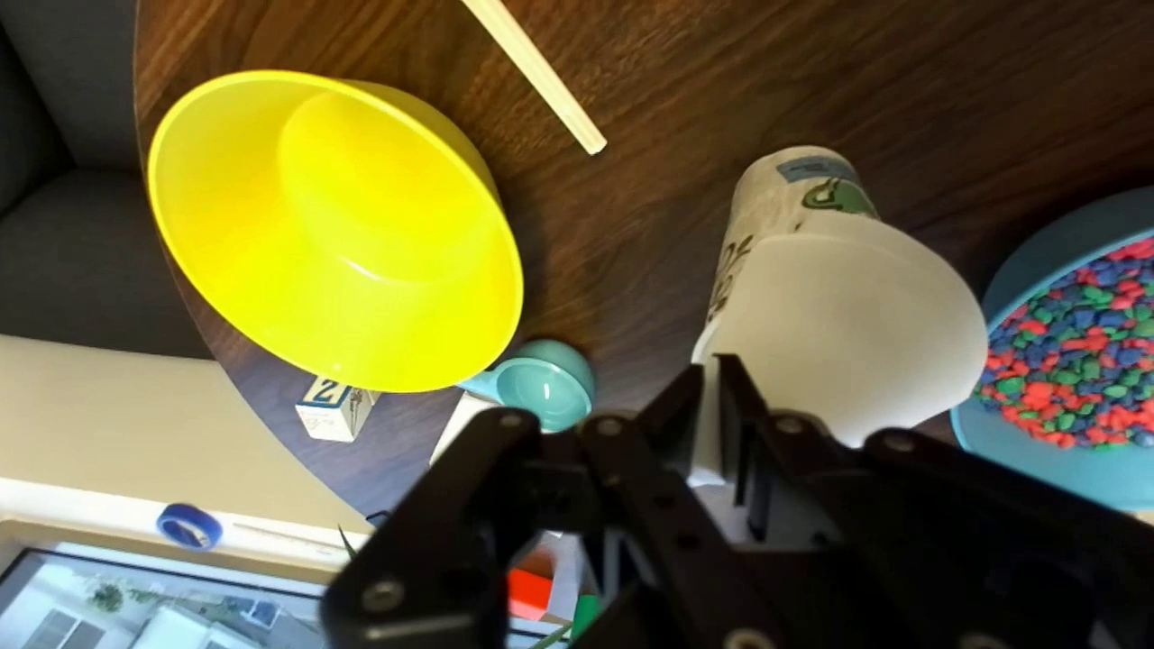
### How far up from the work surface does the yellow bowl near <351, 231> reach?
approx. 0.065 m

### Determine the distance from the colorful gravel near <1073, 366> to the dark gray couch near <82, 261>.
approx. 1.383 m

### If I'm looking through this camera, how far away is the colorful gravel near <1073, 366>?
approx. 0.317 m

